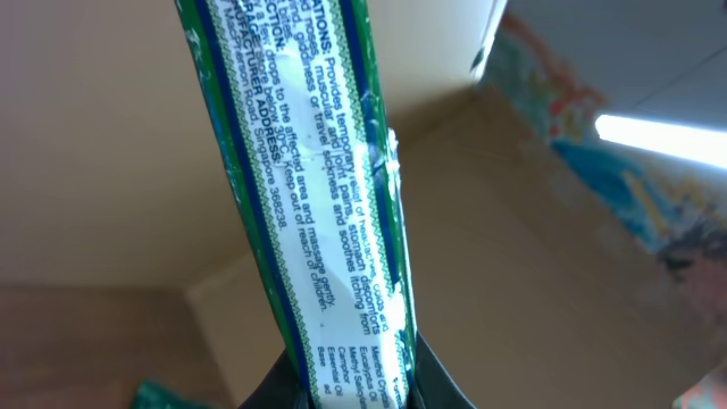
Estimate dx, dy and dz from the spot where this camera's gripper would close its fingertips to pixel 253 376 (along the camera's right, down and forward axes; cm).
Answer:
(-20.6, 30.2, 61.8)

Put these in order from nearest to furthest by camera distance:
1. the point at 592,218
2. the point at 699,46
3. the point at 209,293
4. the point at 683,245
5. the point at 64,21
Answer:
the point at 64,21, the point at 592,218, the point at 209,293, the point at 683,245, the point at 699,46

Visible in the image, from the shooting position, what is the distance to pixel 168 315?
26.85 inches

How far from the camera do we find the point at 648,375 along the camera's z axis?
601mm

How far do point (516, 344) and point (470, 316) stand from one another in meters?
0.088

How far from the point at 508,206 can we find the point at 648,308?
0.932 feet

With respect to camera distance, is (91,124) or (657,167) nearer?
(91,124)

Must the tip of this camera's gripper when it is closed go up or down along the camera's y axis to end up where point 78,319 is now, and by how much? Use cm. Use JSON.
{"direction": "down", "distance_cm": 12.5}

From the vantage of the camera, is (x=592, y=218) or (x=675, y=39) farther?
(x=675, y=39)

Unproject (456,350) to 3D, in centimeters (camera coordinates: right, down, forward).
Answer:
(17.1, 26.3, 65.5)

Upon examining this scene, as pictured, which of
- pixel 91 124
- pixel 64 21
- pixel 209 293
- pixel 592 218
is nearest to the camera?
pixel 64 21

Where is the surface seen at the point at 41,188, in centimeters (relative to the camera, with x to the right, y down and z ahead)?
(-29.9, -1.4, 34.2)

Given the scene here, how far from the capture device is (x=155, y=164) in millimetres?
400

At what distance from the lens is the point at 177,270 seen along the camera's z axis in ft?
2.225

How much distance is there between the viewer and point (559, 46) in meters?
2.131

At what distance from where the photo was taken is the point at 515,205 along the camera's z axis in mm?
706

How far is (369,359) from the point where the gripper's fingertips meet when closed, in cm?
3.4

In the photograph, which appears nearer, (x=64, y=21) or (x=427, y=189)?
(x=64, y=21)

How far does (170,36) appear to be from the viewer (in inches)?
11.13

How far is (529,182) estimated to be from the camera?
2.336 feet

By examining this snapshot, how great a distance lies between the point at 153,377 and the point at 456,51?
703mm

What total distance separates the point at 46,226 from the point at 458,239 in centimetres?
61.4

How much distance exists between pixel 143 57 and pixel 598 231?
73.4 cm

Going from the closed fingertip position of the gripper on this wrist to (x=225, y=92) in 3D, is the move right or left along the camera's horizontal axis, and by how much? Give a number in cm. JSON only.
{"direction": "left", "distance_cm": 1.9}

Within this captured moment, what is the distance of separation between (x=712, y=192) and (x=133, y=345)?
97.27 inches

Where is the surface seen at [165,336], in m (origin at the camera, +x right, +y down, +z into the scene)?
(-0.341, 0.234, 0.640)

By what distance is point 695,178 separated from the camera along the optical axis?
1848mm
